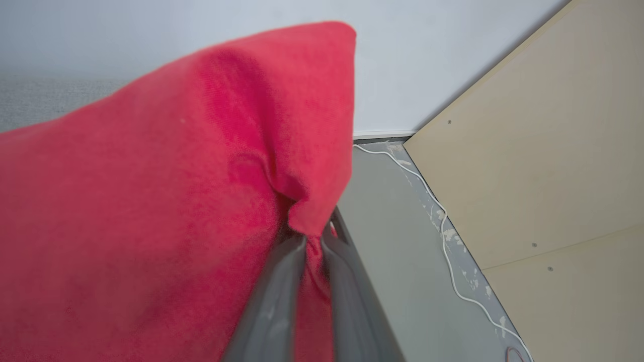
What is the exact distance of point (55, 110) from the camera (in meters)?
0.176
